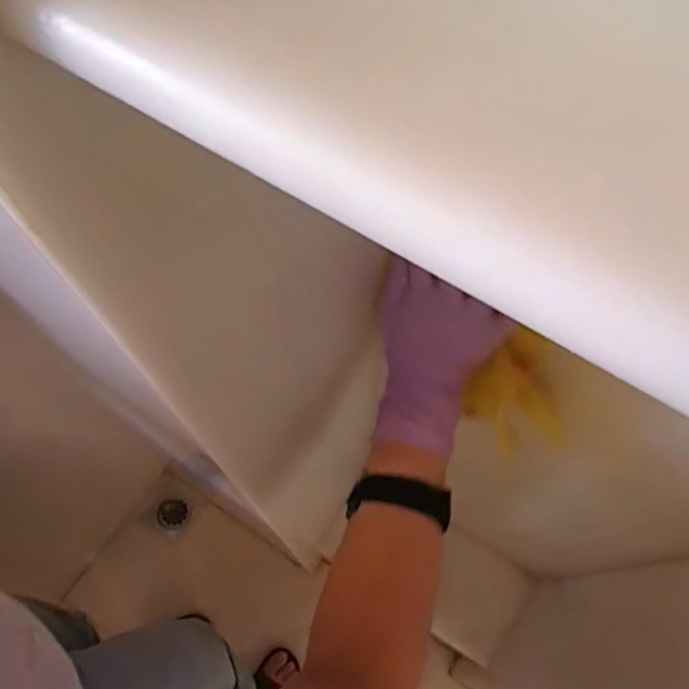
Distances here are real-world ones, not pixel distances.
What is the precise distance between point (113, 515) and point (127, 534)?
2.08 inches

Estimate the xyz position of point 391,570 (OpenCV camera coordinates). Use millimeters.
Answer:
(32, 154, 393)

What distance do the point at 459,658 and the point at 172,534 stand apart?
0.67 metres

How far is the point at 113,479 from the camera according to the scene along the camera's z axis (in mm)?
1342

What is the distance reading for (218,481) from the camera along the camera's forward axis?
1364 millimetres

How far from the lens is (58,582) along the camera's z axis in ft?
4.16

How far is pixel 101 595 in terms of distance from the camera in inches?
50.09

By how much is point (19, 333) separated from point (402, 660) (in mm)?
677

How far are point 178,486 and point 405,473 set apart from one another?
1.06 metres

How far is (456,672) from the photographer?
44.59 inches

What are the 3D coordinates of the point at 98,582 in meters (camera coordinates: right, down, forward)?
(-0.536, 0.522, 1.282)

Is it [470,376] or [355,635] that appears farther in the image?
[470,376]

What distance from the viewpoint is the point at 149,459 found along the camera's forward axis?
1363 millimetres

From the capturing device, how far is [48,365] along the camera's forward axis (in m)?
0.83

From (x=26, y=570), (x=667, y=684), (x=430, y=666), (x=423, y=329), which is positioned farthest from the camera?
(x=26, y=570)

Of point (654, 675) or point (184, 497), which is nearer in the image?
point (654, 675)

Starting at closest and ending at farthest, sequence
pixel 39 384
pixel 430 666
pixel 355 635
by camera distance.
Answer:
1. pixel 355 635
2. pixel 39 384
3. pixel 430 666

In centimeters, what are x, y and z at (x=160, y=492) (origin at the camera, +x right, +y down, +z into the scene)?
(-41.9, 34.1, 134.8)

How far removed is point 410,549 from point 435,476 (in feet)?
0.18

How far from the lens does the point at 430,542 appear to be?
398 millimetres

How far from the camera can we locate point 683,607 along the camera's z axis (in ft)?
1.65

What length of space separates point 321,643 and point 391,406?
167 millimetres

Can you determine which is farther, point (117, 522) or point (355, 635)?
point (117, 522)
